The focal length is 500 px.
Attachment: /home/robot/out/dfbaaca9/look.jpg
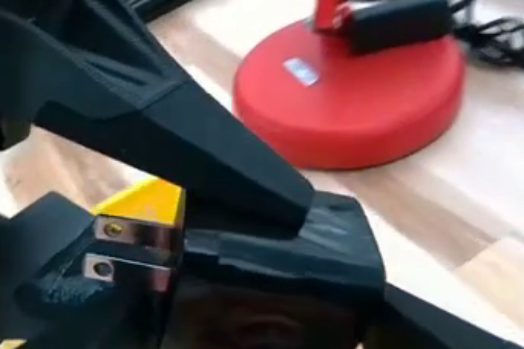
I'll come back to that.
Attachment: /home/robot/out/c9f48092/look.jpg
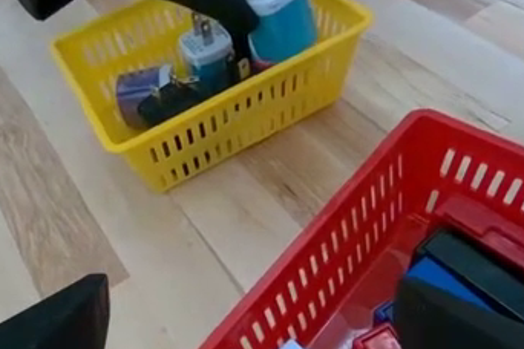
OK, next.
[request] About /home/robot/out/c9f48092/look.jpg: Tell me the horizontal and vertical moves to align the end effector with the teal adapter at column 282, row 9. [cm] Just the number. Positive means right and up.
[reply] (+2.6, +6.3)
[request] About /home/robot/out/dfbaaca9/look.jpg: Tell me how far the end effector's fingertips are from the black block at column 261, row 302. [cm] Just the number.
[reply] 2.0
